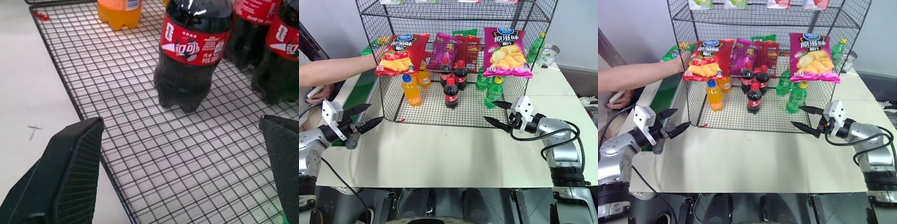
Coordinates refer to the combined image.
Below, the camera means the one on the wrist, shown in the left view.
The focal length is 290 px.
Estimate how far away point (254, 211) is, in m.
0.242
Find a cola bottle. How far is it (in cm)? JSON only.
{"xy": [195, 31], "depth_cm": 24.5}
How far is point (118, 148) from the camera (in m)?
0.266
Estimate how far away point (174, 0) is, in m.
0.249
